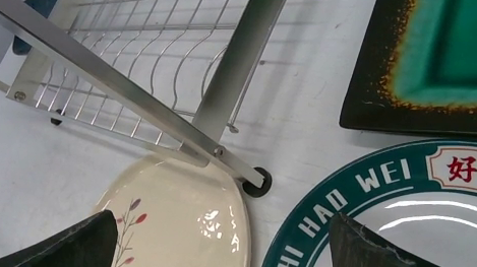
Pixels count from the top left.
<question>Suppose a half-photo thumbnail must exclude the part of the teal plate at (461,55). Which half, left or right, should it show?</question>
<answer>Left.</answer>
<question>Hooking the white lettered plate at (475,207) and towing it rightward across the picture would take it which way, toward the centre or away from the centre?</question>
<answer>Away from the centre.</answer>
<question>If the teal plate at (461,55) were slid sideways to the nearer side edge of the photo, which edge would it reach, left or right?</question>
<answer>Right.</answer>
